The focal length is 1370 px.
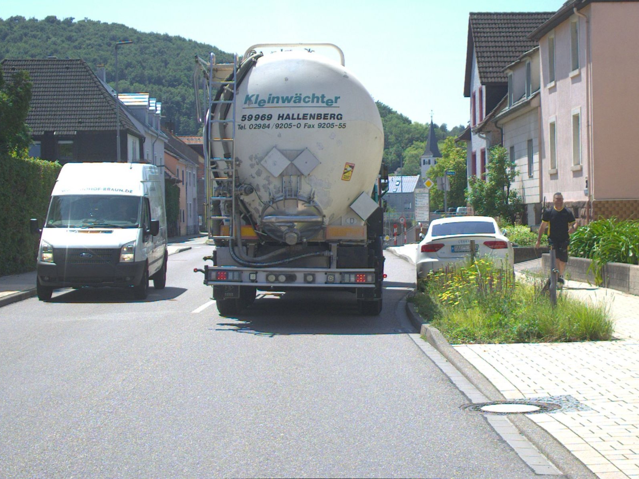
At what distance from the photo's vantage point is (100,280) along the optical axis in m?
24.7

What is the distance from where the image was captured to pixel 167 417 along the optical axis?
10309mm

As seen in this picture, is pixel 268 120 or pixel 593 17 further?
pixel 593 17

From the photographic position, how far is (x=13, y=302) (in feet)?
75.6

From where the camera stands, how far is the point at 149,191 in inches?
1025

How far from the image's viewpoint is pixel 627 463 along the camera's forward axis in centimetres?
815

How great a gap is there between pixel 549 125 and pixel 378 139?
99.6 ft

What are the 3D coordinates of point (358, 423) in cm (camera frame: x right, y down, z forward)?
(28, 133, 991)

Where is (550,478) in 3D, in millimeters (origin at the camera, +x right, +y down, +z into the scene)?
(1335, 1372, 7902)

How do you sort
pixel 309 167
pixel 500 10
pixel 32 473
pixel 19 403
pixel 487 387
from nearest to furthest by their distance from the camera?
pixel 32 473
pixel 19 403
pixel 487 387
pixel 309 167
pixel 500 10

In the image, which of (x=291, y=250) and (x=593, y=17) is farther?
(x=593, y=17)

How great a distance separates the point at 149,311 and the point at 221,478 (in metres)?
13.9

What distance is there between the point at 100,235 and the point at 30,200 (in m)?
8.44

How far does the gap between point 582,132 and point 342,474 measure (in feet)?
116

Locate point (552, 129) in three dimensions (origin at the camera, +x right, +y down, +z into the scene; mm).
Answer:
(8123, -3808, 47562)

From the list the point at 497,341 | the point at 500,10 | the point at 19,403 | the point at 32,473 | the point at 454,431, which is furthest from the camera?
the point at 500,10

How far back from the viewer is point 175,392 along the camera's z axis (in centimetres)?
1172

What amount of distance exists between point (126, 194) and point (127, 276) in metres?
1.87

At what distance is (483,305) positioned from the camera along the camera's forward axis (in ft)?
57.8

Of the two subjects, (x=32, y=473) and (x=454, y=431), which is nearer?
(x=32, y=473)

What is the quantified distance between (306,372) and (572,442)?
15.4ft

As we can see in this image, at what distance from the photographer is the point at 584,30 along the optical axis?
41.8m

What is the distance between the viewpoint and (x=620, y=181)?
39.1m
